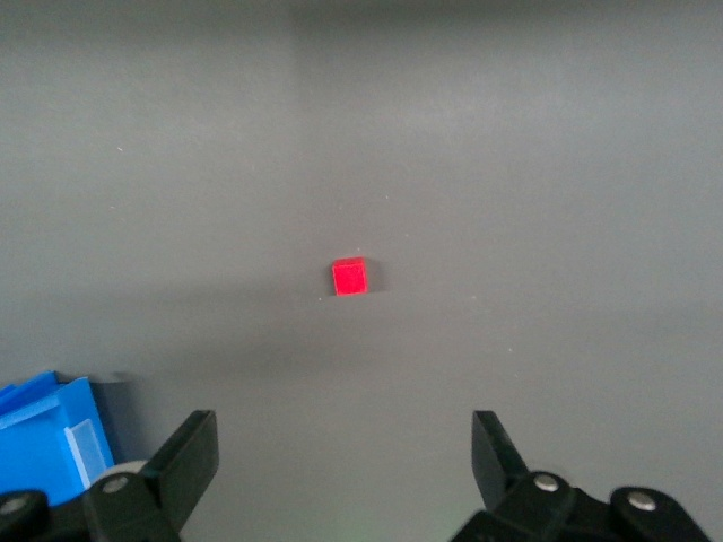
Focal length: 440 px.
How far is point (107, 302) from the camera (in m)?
0.552
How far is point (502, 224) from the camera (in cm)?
52.1
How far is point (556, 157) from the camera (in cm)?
50.2
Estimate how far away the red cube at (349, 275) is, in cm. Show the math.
Physical size ~ 4.1 cm
Edges: (347, 259), (352, 294)
Size in pixels = sqrt((352 - 347)**2 + (294 - 259)**2) = 35 px
Depth = focal length * physical size / size in pixels = 440 * 4.1 / 35 = 51.5 cm
